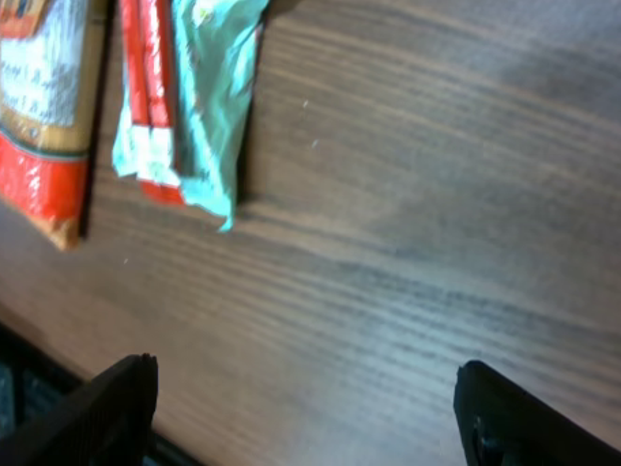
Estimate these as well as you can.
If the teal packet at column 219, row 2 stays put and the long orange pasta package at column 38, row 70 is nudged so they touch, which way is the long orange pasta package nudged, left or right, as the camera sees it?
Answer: right
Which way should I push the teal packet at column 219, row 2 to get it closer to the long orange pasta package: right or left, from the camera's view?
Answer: left
